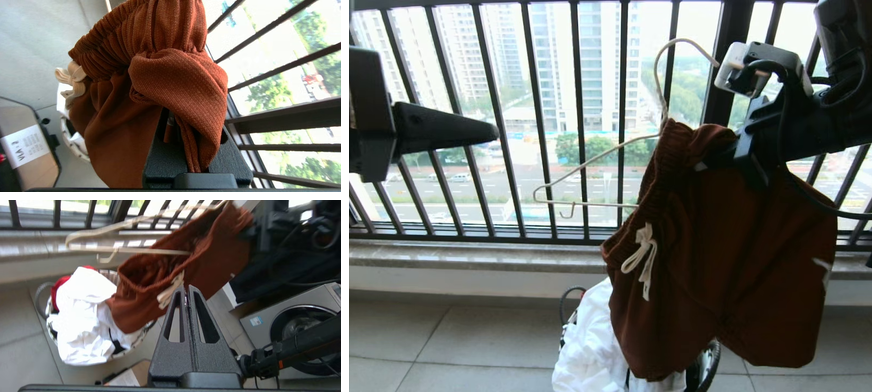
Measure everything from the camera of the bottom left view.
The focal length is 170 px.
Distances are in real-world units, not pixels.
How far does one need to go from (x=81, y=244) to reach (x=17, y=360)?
60.9 cm

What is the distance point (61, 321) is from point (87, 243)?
47.0cm

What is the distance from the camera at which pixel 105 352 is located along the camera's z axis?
1.978 ft

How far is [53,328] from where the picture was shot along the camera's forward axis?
0.57 meters

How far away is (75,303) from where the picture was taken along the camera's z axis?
583mm

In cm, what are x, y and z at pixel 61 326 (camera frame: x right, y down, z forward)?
(-36.5, 9.1, 57.2)

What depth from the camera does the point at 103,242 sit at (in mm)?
930

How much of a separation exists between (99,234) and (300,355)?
0.97 metres

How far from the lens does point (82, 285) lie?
59.4cm

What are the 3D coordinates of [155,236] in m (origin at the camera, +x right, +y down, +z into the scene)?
(-0.103, -0.407, 1.131)

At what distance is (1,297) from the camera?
84.3cm

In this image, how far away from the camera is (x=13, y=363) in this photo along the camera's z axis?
0.76 meters

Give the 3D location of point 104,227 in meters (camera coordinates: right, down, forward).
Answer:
(-0.353, -0.377, 0.908)

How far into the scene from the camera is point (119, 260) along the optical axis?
1073 mm

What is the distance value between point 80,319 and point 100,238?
20.50 inches

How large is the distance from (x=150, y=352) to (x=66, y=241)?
29.51 inches

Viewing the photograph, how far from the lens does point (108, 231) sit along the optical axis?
921 millimetres
